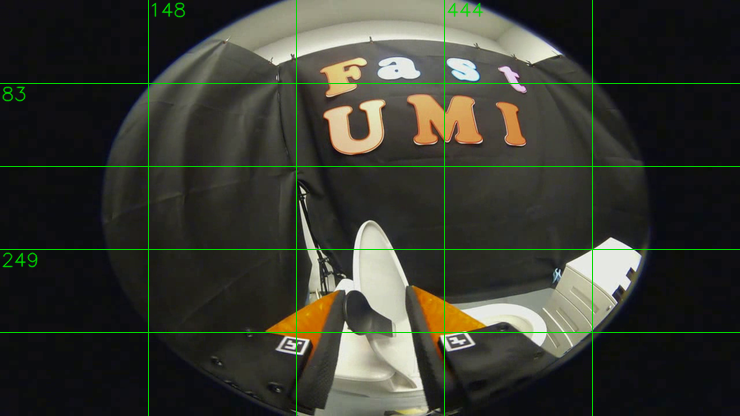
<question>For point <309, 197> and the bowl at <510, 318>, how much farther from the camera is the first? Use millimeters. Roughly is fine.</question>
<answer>647 mm.</answer>
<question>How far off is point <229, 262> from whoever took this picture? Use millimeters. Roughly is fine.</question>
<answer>595 mm.</answer>
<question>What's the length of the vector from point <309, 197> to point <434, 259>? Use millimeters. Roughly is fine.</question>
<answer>921 mm.</answer>
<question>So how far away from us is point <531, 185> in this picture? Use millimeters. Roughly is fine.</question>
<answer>891 mm.</answer>
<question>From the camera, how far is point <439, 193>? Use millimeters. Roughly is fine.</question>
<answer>1012 mm.</answer>
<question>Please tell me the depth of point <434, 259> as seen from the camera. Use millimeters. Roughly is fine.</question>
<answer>1165 mm.</answer>
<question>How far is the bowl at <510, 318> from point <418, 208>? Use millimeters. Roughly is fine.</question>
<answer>815 mm.</answer>
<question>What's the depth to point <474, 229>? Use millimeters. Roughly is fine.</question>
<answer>1043 mm.</answer>
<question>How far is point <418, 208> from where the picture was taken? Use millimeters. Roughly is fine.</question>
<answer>1062 mm.</answer>
